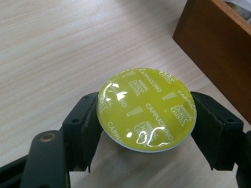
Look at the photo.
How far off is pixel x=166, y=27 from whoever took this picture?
16.3 centimeters
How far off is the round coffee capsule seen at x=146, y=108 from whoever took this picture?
8.6 centimeters
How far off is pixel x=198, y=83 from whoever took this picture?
14.1 centimeters
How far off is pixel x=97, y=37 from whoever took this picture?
15.3 centimeters
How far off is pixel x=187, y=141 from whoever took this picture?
12.1 centimeters
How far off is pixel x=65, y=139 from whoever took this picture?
6.9 centimeters
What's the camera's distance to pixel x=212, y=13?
11.0 centimeters
